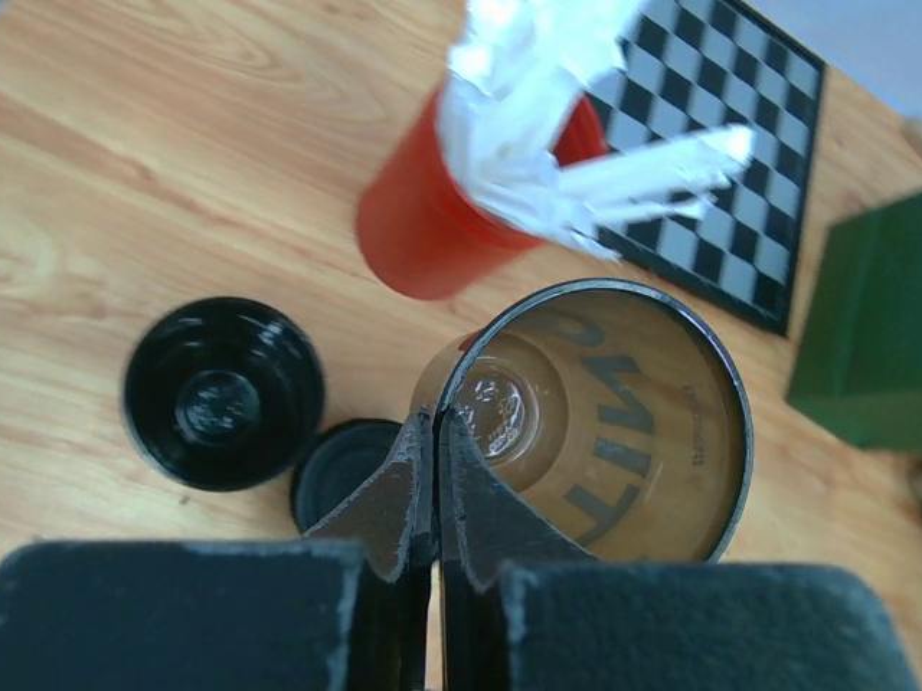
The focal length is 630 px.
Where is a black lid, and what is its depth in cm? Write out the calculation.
Position in the image: (349, 454)
Edge pixels: (291, 509), (381, 420)
Apparent size = √((381 - 291)² + (509 - 420)²) = 127 px
True size ≈ 7.0 cm
Distance from the camera = focal length × true size / apparent size = 630 × 7.0 / 127 = 34.7 cm
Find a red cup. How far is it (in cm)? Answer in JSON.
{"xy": [434, 244], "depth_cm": 36.4}
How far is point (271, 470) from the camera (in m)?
0.301
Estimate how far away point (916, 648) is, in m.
0.600
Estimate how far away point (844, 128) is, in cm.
67.4
